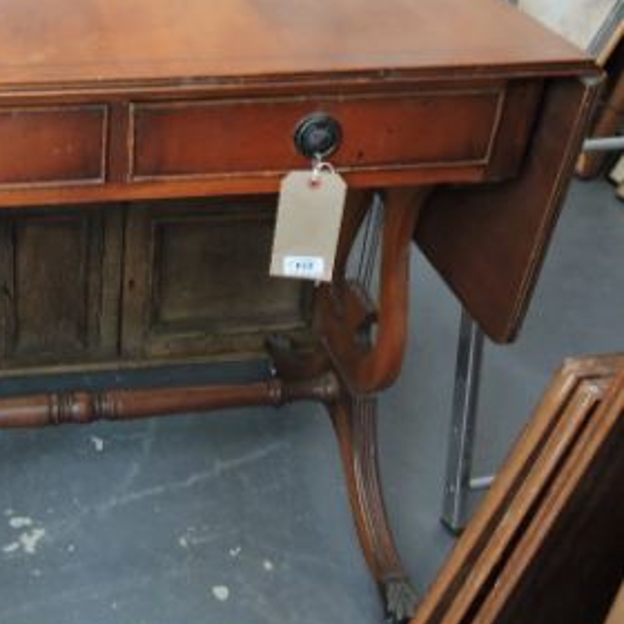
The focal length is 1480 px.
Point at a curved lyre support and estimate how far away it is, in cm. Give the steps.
Pixel: (364, 375)
Opposite edges: (359, 192), (391, 620)
Apparent size = √((391 − 359)² + (620 − 192)²) = 429 px
True size ≈ 50.0 cm
Distance from the camera = focal length × true size ÷ apparent size = 1480 × 50.0 ÷ 429 = 172.5 cm
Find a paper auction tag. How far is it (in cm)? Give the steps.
Pixel: (308, 223)
Opposite edges: (297, 277), (319, 168)
Apparent size = √((319 − 297)² + (277 − 168)²) = 111 px
True size ≈ 10.1 cm
Distance from the camera = focal length × true size ÷ apparent size = 1480 × 10.1 ÷ 111 = 134.7 cm
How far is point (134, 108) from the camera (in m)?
1.278
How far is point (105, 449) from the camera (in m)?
1.860
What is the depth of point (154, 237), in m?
1.816
